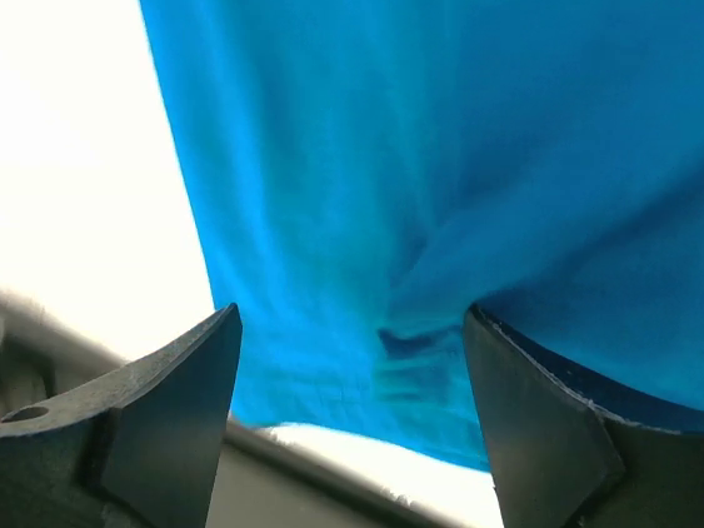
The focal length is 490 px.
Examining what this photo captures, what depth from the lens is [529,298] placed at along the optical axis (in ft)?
0.456

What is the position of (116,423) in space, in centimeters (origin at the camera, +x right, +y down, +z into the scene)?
(-3.5, 2.4, 7.4)

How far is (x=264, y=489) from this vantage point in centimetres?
24.6

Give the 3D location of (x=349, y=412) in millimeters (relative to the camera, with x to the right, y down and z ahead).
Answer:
(-1, 58, 192)

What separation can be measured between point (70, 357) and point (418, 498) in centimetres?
22.3

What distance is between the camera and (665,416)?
0.069 metres

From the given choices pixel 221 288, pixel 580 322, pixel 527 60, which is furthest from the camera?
pixel 221 288

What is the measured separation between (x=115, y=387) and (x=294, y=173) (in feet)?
0.287

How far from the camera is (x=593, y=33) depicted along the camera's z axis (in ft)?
0.354

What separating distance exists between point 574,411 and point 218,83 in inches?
5.31

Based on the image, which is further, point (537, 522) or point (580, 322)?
point (580, 322)

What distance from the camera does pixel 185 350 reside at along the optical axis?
10.8cm

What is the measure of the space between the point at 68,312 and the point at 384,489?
0.669 ft

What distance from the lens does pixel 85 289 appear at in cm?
26.3

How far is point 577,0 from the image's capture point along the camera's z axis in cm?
10.7

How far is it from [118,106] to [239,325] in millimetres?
116

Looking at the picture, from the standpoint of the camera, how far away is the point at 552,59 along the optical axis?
113mm

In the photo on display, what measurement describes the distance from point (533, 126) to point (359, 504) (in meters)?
0.175

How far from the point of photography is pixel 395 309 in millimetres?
159

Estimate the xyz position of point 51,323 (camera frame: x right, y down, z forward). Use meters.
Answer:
(-0.181, 0.036, 0.296)

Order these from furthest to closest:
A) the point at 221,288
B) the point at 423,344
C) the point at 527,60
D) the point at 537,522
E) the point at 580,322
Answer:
1. the point at 221,288
2. the point at 423,344
3. the point at 580,322
4. the point at 527,60
5. the point at 537,522

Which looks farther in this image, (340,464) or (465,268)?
(340,464)
